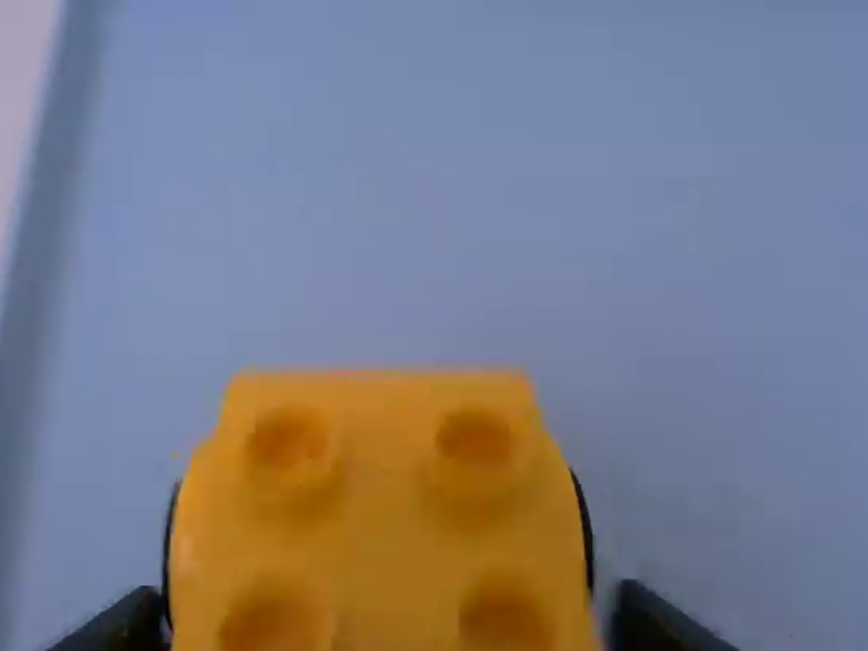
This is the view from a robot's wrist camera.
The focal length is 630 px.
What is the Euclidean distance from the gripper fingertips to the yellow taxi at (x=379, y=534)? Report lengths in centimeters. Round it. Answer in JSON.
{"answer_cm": 3}
